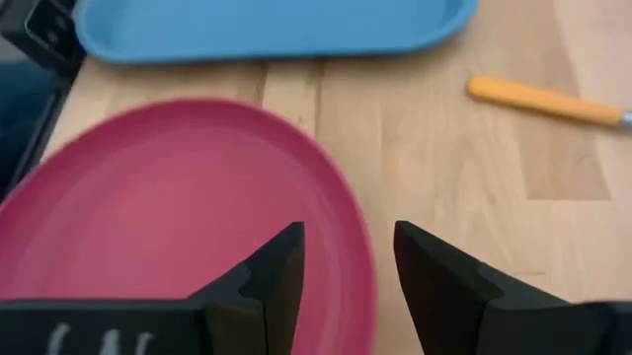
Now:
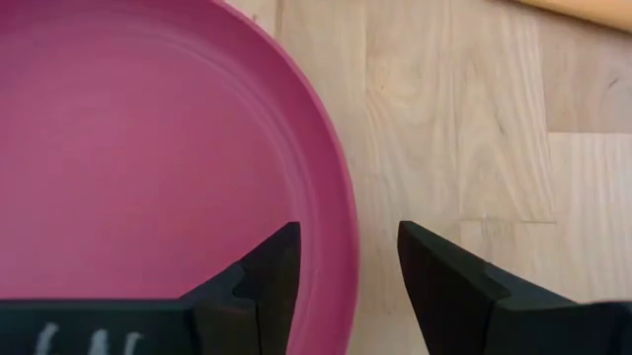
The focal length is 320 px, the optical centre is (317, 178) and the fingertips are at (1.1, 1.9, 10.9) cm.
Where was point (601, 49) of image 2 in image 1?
[568, 135]
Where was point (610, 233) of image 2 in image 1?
[588, 279]
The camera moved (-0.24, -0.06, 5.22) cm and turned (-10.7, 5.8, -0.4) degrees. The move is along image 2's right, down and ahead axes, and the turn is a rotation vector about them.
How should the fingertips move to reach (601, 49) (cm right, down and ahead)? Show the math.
In image 1: (568, 135)
Lens distortion: small
Without the rotation = (568, 135) rotated by (10.7, -5.8, 0.4) degrees = (529, 79)
Disparity in x = 529 - 601 = -72 px
Pixels from centre = 529 - 317 = 212 px
Depth = (focal length × move right - pixels from centre × move ahead) / disparity = (320 × (-0.24) - 212 × 5.22) / (-72) = (-76.8 - 1106.64) / (-72) = -1183.44 / (-72) = 16.4 cm
Right of the camera ≈ 14.7 cm
Down from the camera ≈ -6.7 cm
From the fingertips = (right, down, depth) - fingertips = (14.7, -6.7, 16.4) - (1.1, 1.9, 10.9) = (13.6, -8.6, 5.5) cm
If I closed now, would that point be between the fingertips? no
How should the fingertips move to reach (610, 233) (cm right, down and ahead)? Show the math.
In image 1: (588, 279)
Lens distortion: small
Without the rotation = (588, 279) rotated by (10.7, -5.8, 0.4) degrees = (527, 213)
Disparity in x = 527 - 610 = -83 px
Pixels from centre = 527 - 317 = 210 px
Depth = (focal length × move right - pixels from centre × move ahead) / disparity = (320 × (-0.24) - 210 × 5.22) / (-83) = (-76.8 - 1096.2) / (-83) = -1173 / (-83) = 14.1 cm
Right of the camera ≈ 13.1 cm
Down from the camera ≈ 2.4 cm
From the fingertips = (right, down, depth) - fingertips = (13.1, 2.4, 14.1) - (1.1, 1.9, 10.9) = (12.0, 0.5, 3.2) cm
If I closed now, would that point be between the fingertips? no
